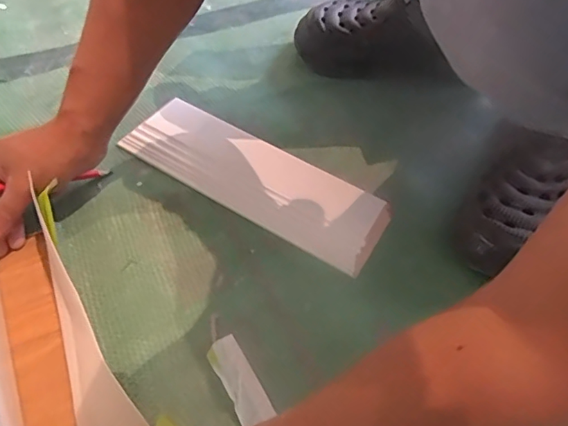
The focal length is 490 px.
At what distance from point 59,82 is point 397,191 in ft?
1.45

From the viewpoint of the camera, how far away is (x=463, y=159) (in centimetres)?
59.7

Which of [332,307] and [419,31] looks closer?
[332,307]

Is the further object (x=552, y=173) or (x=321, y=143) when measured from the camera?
(x=321, y=143)

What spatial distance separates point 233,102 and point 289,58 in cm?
12.2

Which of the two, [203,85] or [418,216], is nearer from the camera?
[418,216]

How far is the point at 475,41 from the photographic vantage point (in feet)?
0.73

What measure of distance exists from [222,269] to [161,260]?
6.1 centimetres

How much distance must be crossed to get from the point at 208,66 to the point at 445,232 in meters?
0.38

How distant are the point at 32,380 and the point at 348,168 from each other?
0.38 metres

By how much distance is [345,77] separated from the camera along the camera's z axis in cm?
65.3

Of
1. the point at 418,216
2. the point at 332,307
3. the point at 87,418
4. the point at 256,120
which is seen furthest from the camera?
the point at 256,120

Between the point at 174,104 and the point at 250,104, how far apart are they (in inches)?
3.69

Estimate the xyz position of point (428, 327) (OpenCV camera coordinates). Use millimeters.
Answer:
(84, 68, 290)

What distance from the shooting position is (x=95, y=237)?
489 millimetres

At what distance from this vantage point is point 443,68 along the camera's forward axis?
653 millimetres

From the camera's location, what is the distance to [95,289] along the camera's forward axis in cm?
45.6

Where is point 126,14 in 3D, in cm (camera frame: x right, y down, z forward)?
(-13.0, -16.4, 40.4)

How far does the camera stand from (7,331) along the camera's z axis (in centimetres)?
42.5

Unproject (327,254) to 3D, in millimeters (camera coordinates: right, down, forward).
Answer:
(44, 42, 499)

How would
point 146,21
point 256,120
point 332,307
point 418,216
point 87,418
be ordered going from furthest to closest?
point 256,120 → point 418,216 → point 332,307 → point 146,21 → point 87,418

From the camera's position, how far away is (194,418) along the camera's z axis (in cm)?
39.3

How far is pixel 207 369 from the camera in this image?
418mm
